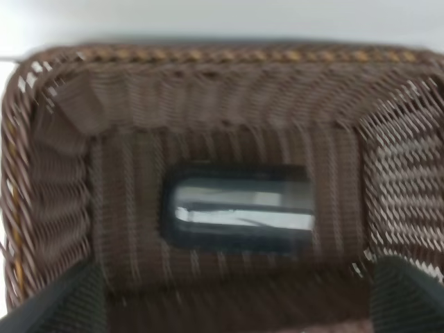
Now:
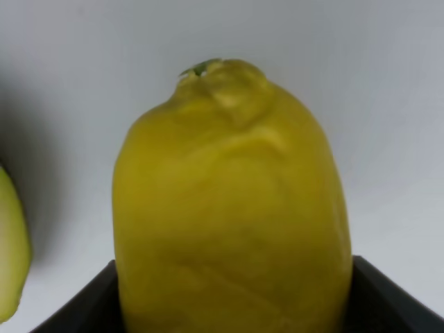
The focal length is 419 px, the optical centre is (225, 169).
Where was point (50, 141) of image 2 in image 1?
out of view
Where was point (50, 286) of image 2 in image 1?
out of view
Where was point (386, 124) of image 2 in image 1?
out of view
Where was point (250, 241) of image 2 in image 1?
out of view
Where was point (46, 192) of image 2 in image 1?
out of view
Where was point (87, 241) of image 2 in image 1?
out of view
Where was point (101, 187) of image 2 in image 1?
out of view
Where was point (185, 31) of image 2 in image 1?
out of view
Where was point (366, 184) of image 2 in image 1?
out of view
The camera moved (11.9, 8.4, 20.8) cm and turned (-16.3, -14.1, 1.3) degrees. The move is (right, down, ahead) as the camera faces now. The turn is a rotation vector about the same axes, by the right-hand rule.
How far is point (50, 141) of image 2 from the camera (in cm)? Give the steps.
Match in image 1: out of view, so can't triangulate
Estimated depth ≈ 16.4 cm
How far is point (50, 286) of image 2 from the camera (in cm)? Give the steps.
Match in image 1: out of view, so can't triangulate
Estimated depth ≈ 18.6 cm
